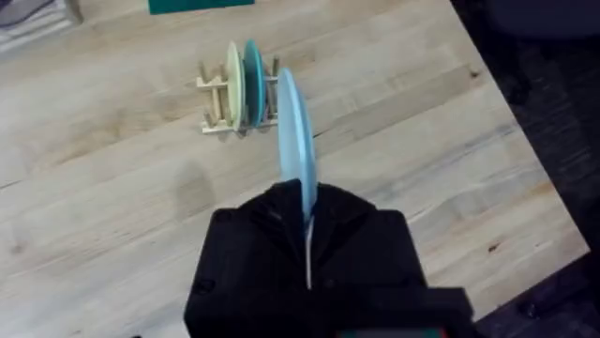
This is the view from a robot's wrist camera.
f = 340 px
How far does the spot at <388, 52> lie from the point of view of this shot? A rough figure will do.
Approx. 568 mm

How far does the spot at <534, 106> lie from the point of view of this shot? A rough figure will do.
Approx. 1655 mm

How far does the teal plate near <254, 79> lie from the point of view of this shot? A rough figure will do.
Approx. 412 mm

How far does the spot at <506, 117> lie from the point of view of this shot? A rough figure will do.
Approx. 574 mm

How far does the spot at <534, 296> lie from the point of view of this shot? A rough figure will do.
Approx. 1471 mm

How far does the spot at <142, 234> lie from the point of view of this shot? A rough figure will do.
Approx. 461 mm

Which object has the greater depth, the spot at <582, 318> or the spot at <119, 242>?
The spot at <582, 318>

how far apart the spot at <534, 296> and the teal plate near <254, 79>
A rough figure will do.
Approx. 1634 mm

